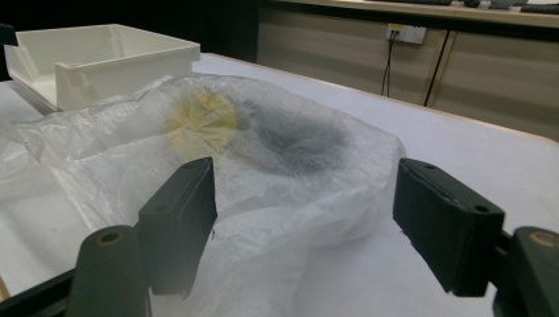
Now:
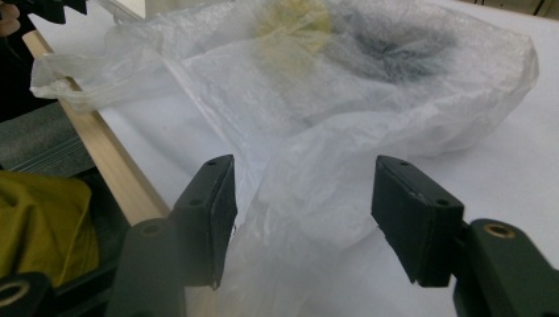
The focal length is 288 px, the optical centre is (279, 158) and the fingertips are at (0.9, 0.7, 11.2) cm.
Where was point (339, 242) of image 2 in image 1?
out of view
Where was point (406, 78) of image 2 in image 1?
[302, 173]
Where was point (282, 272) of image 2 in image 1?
out of view
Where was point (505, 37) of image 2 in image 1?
[378, 137]
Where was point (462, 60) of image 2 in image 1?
[346, 157]
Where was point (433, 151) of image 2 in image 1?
[335, 241]
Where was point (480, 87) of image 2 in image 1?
[360, 184]
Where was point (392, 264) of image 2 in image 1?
out of view
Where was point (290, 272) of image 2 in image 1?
out of view
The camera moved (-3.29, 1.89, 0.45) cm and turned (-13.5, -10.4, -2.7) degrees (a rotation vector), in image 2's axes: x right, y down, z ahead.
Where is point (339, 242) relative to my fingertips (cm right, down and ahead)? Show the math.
Match in image 1: out of view, so can't triangulate
Estimated depth: about 16.3 cm
Right of the camera = (x - centre x) * depth / focal length = (339 - 279) * 16.3 / 288 = 3.4 cm
Down from the camera = (y - centre y) * depth / focal length = (242 - 158) * 16.3 / 288 = 4.8 cm
From the fingertips = (right, down, depth) - fingertips = (3.4, 4.8, 16.3) - (0.9, 0.7, 11.2) = (2.5, 4.1, 5.1) cm
Between the fingers? no
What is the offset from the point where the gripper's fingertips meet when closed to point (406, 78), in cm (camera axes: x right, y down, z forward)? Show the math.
Match in image 1: (302, 173)
Lens distortion: small
With the camera's turn undone = (302, 173) rotated by (13.5, 10.4, 2.7) degrees = (358, 106)
Disparity in x = 358 - 406 = -48 px
Pixels from centre = 358 - 279 = 79 px
Depth = (focal length * move right - pixels from centre * move ahead) / disparity = (288 * (-3.29) - 79 * 0.45) / (-48) = (-947.52 - 35.55) / (-48) = -983.07 / (-48) = 20.5 cm
Right of the camera: about 9.2 cm
Down from the camera: about -5.7 cm
From the fingertips = (right, down, depth) - fingertips = (9.2, -5.7, 20.5) - (0.9, 0.7, 11.2) = (8.3, -6.4, 9.3) cm
Between the fingers? no
